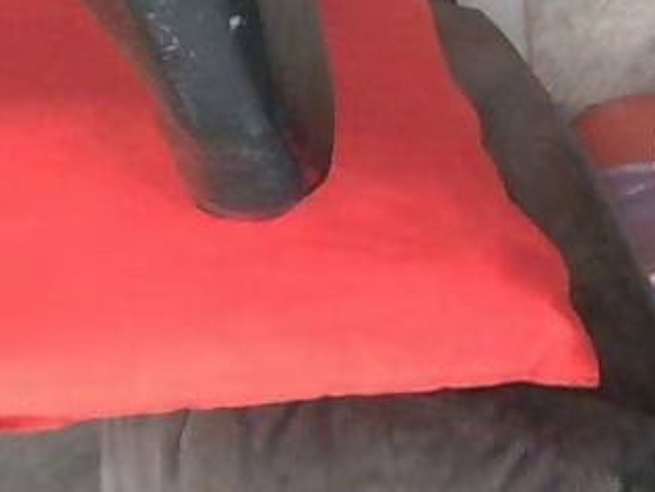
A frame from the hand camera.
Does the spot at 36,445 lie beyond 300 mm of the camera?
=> yes
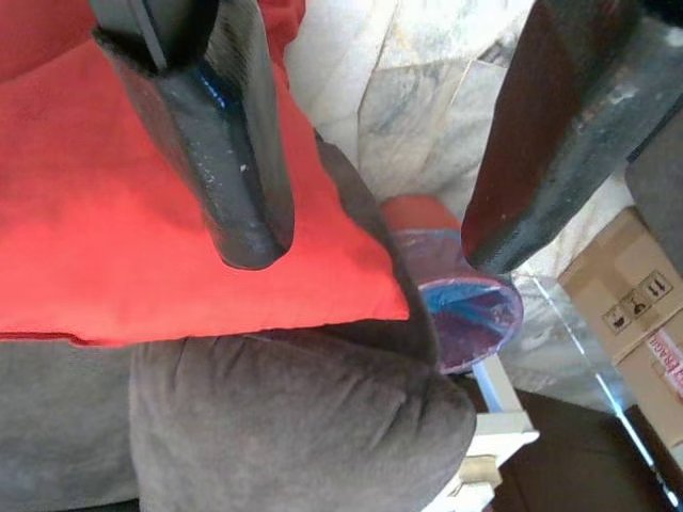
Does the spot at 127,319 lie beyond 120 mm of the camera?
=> yes
